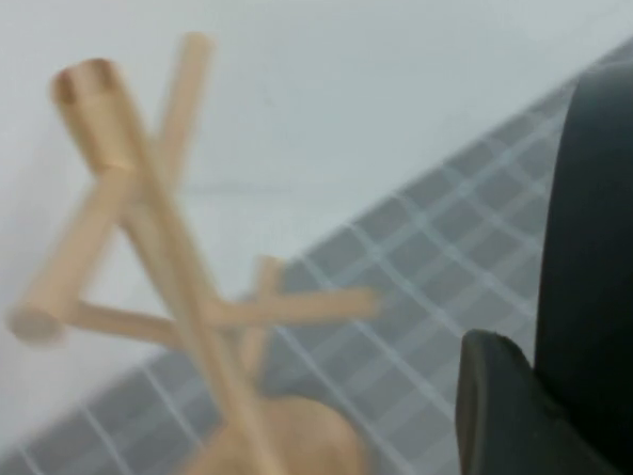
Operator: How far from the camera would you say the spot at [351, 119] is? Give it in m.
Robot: 0.456 metres
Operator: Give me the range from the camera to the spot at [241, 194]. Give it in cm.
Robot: 43.6 centimetres
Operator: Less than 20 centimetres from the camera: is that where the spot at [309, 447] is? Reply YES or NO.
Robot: NO
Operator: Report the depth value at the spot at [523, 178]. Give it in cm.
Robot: 51.4 centimetres
